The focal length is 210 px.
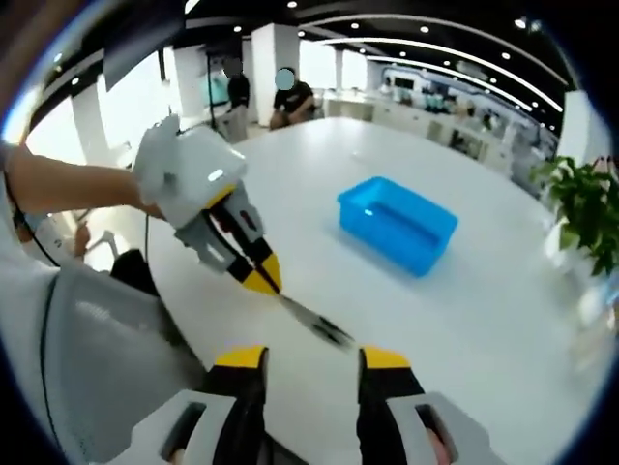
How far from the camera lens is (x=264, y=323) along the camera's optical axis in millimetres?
223

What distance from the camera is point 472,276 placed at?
25.4 cm

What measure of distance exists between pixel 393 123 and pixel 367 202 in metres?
2.542

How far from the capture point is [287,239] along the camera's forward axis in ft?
1.046

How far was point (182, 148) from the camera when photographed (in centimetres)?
11.2

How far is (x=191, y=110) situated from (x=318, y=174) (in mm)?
3192

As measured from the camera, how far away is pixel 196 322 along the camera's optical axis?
8.63 inches

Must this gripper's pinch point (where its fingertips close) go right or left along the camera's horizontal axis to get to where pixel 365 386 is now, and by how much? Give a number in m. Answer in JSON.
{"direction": "right", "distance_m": 0.018}

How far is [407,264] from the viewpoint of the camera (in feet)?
0.876

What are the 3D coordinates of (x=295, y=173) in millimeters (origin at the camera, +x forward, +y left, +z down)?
(481, 41, -182)

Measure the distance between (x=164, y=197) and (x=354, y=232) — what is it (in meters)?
0.268

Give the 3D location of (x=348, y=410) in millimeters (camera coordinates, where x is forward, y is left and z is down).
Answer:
(152, -36, 158)

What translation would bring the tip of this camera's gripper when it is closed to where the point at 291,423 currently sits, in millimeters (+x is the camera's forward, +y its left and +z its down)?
(17, 24, 107)

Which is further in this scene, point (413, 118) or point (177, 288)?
point (413, 118)

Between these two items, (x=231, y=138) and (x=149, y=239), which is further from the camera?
(x=231, y=138)

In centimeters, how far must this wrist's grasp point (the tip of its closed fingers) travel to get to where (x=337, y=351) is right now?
9.0

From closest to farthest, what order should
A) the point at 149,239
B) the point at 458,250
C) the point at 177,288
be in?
1. the point at 177,288
2. the point at 458,250
3. the point at 149,239

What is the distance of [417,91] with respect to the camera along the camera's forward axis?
123.73 inches

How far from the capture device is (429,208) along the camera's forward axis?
305mm

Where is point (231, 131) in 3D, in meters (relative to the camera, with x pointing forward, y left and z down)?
(1.780, 0.841, -1.220)

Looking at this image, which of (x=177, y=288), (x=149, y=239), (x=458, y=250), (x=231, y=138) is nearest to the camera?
(x=177, y=288)

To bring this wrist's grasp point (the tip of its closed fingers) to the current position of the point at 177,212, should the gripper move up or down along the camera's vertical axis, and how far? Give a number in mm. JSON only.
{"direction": "up", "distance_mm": 87}

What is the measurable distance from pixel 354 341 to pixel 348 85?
215.77 inches

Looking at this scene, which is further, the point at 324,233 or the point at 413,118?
the point at 413,118

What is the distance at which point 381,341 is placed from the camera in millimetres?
203

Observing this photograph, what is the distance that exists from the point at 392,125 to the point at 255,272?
2.774 meters

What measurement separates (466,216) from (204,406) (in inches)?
20.28
